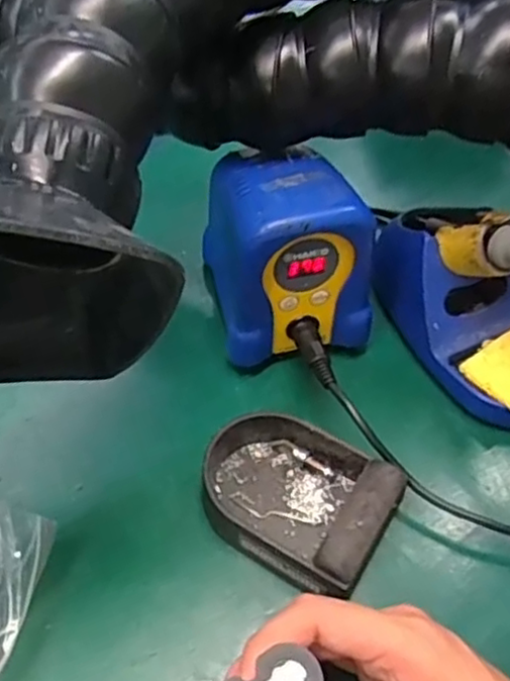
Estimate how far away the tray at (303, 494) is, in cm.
37.8
